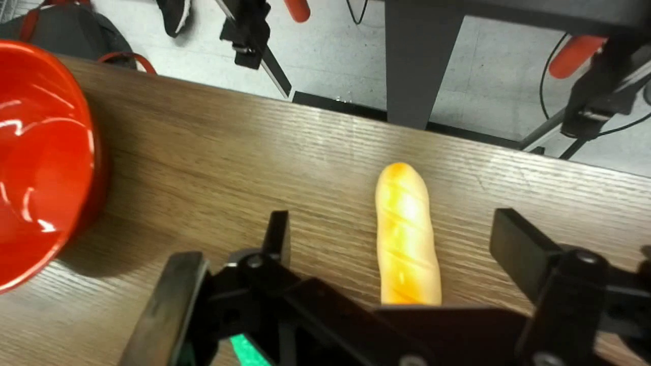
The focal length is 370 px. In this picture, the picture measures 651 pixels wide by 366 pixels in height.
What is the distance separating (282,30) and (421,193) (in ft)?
3.152

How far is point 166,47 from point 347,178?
3.564 feet

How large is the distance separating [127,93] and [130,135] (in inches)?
1.36

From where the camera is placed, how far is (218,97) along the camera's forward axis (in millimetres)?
273

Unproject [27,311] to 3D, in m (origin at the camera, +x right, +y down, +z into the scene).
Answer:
(-0.225, 0.096, 0.280)

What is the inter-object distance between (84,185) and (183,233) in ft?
0.224

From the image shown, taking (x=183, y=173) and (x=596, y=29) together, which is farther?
(x=183, y=173)

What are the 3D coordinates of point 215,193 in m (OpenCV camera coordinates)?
(-0.079, 0.007, 0.265)

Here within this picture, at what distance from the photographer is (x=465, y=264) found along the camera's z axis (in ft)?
0.752

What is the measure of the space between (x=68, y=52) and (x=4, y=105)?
0.954 m

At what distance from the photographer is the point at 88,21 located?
1094 millimetres

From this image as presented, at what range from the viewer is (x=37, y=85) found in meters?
0.270

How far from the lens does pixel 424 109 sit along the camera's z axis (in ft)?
1.911

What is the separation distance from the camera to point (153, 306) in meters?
0.095

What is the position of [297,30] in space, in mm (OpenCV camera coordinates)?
(-83, -432, 1046)

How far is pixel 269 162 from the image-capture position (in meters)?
0.260

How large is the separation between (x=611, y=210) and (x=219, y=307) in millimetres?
226

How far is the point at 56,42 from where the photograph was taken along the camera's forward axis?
106.3cm

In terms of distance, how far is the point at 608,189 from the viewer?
220 mm

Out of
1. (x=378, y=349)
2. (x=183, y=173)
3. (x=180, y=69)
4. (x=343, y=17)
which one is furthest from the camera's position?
(x=180, y=69)

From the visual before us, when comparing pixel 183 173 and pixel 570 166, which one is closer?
pixel 570 166

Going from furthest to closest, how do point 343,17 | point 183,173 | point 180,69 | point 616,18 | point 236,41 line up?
point 180,69 > point 343,17 > point 236,41 > point 183,173 > point 616,18
